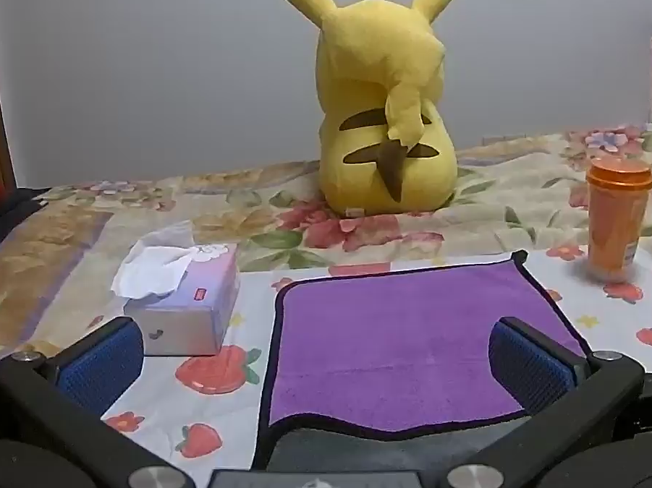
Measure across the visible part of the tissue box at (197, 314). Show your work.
True span ≈ 7.8 cm
Endpoints: (181, 280), (215, 353)
Span in pixels = sqrt((215 - 181)^2 + (353 - 280)^2) = 81 px
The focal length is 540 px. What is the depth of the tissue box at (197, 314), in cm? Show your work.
Distance from the camera = focal length * true span / span in pixels = 540 * 7.8 / 81 = 52.0 cm
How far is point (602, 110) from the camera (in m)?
1.88
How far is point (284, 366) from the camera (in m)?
0.47
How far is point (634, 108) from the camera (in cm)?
186.7
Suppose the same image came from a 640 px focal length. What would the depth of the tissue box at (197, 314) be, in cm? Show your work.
Distance from the camera = focal length * true span / span in pixels = 640 * 7.8 / 81 = 61.6 cm
